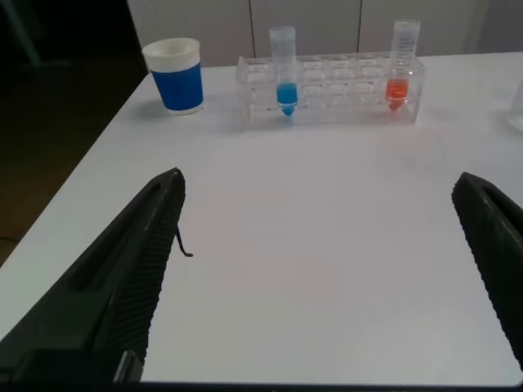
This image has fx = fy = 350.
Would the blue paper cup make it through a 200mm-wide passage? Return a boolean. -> True
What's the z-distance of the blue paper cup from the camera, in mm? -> Approx. 481mm.
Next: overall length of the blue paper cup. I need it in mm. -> Approx. 107mm.
